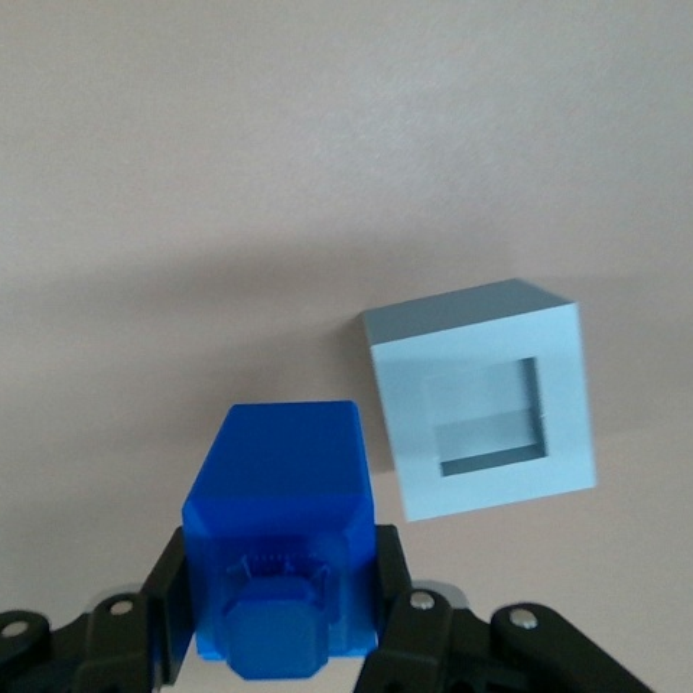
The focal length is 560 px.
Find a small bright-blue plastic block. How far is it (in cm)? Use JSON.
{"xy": [279, 506], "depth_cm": 13.7}
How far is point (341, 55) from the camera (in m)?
0.285
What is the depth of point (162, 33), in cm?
28.3
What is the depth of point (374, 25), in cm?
28.1
